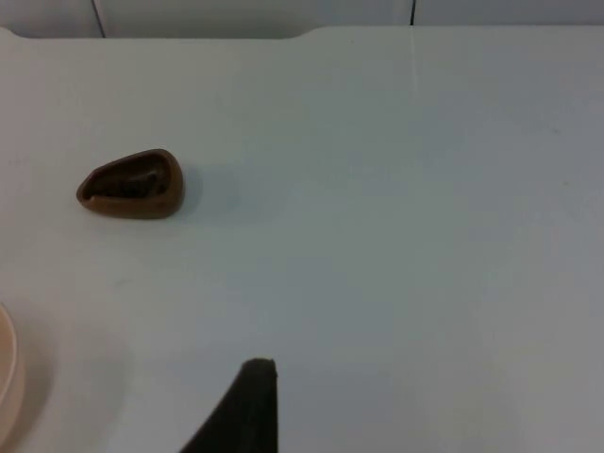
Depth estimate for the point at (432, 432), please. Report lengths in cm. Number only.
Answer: 38.9
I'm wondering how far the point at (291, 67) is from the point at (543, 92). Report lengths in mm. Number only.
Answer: 280
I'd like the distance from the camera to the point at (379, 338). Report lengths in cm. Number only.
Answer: 43.7
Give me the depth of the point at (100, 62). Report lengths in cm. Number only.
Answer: 69.5
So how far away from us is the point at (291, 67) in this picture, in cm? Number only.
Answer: 67.4
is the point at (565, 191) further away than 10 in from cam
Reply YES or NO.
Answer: YES
